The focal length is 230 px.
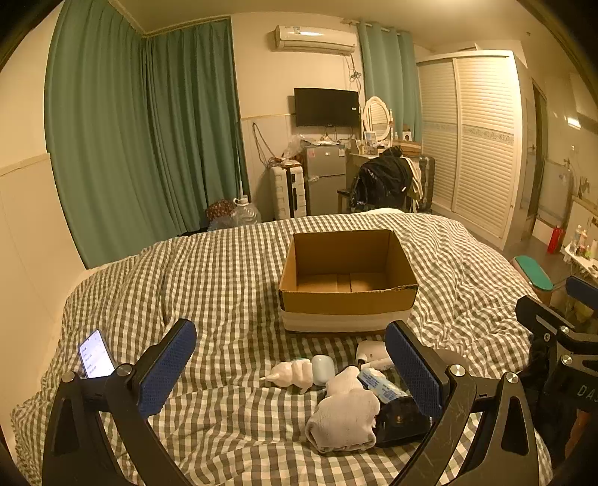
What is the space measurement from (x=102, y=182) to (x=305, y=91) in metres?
2.041

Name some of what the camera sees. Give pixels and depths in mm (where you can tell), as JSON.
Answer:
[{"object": "pale blue case", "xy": [323, 368], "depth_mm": 315}, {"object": "grey sock", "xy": [344, 419], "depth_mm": 192}, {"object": "lit phone", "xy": [96, 355]}]

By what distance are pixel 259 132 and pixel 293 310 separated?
2273 millimetres

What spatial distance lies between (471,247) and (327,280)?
0.491m

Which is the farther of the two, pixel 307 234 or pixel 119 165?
pixel 119 165

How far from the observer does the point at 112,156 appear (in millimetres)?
1070

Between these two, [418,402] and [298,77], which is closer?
[418,402]

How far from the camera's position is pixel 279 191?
2050 mm

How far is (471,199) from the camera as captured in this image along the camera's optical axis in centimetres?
194.4

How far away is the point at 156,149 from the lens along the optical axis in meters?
1.888

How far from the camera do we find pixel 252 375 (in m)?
0.337

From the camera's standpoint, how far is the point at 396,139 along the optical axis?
2.338 m

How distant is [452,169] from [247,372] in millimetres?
2960

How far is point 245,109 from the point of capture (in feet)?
6.565

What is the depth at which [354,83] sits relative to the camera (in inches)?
80.11

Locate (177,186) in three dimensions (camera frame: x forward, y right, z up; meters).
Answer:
(2.197, -1.218, 0.752)

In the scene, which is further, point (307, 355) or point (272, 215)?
point (272, 215)

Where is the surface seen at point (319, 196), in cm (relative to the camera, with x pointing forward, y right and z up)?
(220.8, 28.8, 59.1)
